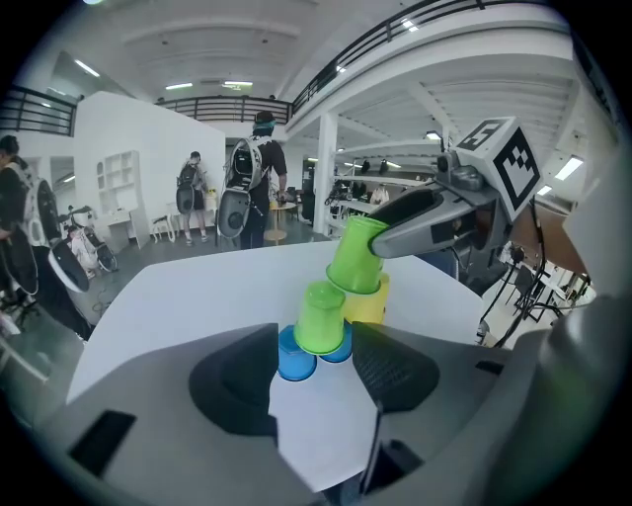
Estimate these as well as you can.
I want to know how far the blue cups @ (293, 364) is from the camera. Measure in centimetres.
19.2cm
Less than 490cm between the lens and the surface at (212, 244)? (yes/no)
Yes
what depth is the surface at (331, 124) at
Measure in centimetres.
232.9cm
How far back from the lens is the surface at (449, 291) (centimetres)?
40.5cm
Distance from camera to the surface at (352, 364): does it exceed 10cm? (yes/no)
Yes
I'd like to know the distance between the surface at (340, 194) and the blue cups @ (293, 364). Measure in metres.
2.773m
